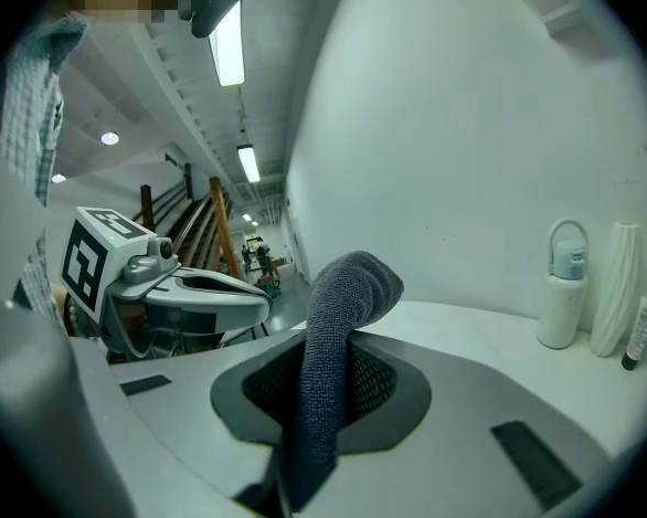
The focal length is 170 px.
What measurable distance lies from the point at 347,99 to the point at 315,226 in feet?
4.178

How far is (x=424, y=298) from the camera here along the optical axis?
0.547 meters

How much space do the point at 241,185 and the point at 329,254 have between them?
8.804 ft

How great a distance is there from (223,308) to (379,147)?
69.1 centimetres

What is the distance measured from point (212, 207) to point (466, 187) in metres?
2.694

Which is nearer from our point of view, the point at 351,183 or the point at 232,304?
the point at 232,304

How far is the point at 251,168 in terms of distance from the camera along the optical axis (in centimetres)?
217.6

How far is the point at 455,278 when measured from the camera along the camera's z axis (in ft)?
1.337

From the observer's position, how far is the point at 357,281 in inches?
4.16

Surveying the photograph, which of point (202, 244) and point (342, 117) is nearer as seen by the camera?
point (342, 117)

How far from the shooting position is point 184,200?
3.300 metres

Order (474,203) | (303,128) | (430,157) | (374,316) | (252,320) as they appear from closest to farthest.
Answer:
(374,316)
(252,320)
(474,203)
(430,157)
(303,128)

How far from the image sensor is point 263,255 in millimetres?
3926

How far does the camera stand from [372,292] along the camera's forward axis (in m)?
0.108

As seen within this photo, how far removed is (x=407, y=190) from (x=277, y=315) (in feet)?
7.723

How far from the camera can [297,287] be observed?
11.636 ft

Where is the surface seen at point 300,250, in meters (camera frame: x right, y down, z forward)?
(-0.435, -0.168, 3.180)

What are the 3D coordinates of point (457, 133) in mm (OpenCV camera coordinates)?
(319, -295, 267)

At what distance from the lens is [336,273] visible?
10.8cm

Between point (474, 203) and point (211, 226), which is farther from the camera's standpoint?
point (211, 226)

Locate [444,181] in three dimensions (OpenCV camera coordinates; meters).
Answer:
(0.322, -0.202, 0.358)

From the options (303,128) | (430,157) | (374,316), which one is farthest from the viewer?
(303,128)

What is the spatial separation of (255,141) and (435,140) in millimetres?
2515
